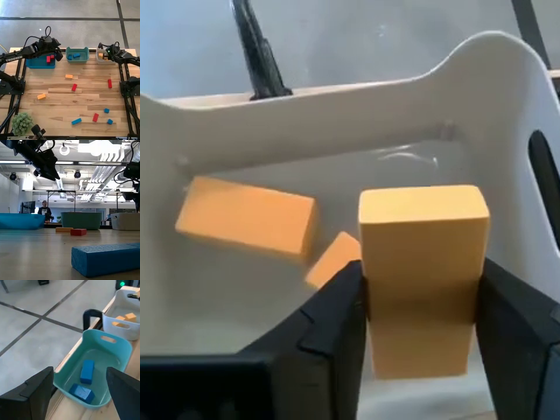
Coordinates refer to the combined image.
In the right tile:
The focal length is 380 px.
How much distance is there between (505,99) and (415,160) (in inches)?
2.60

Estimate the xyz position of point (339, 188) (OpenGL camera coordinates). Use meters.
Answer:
(-0.005, 0.013, -0.224)

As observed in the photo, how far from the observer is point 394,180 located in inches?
8.79

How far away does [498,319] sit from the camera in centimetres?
7.7

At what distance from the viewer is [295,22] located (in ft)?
4.457

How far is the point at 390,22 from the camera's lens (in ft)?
4.410

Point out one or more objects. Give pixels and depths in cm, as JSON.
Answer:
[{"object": "orange block", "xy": [423, 252], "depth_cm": 8.4}]

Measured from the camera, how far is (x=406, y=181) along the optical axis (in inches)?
8.76

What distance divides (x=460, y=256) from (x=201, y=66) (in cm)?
142.8

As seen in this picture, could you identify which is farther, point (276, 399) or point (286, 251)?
point (286, 251)

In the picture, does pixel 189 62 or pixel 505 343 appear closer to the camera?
pixel 505 343

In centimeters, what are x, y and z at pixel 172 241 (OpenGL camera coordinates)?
(-9.8, -1.8, -21.8)

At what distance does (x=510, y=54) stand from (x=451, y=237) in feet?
0.384

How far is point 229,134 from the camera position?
0.645 ft

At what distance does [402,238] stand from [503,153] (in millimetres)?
132

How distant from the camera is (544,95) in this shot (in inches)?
5.95

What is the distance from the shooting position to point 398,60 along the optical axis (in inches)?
50.91

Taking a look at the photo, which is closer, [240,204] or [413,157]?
[240,204]
